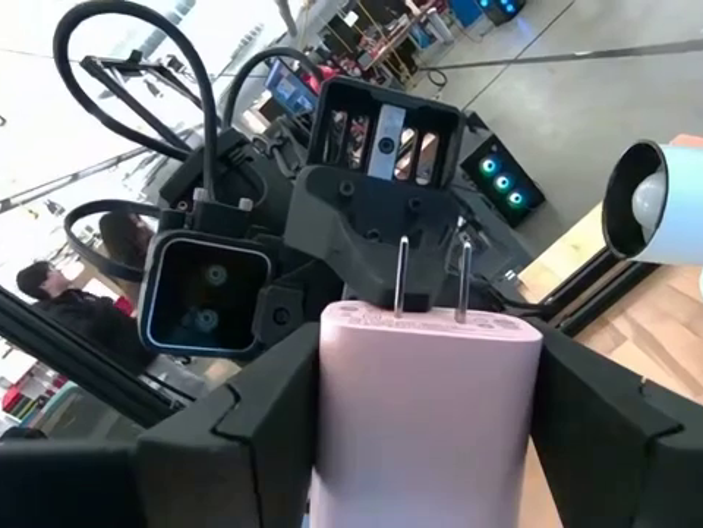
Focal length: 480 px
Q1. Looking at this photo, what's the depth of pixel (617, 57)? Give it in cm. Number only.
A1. 310.0

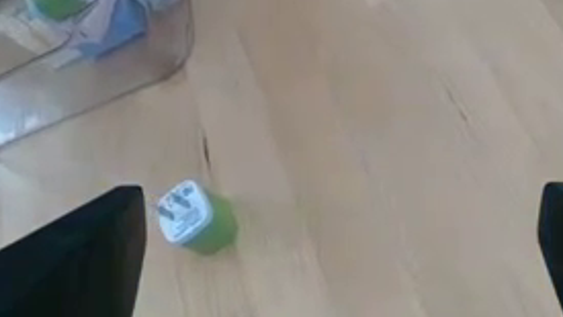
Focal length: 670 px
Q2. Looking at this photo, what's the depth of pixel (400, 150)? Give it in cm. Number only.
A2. 40.0

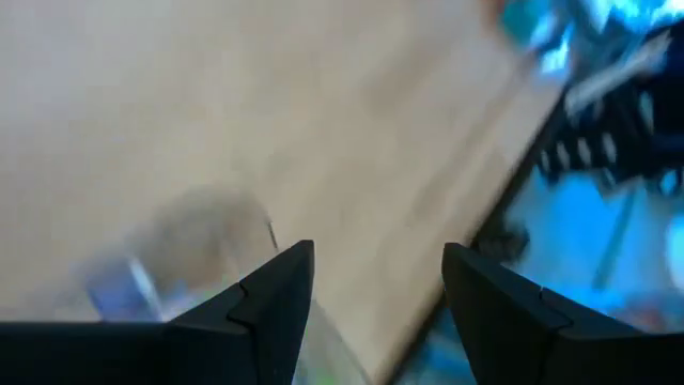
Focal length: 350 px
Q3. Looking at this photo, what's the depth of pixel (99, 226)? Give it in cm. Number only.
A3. 25.1

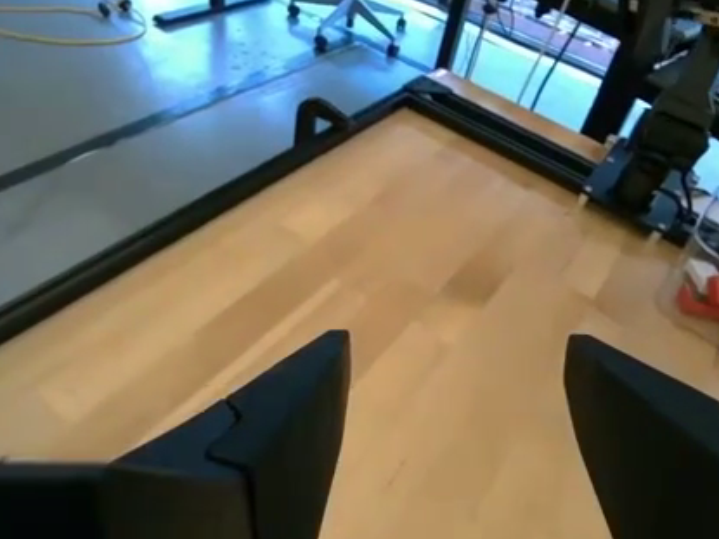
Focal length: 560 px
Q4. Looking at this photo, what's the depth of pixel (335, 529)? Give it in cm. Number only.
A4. 40.7

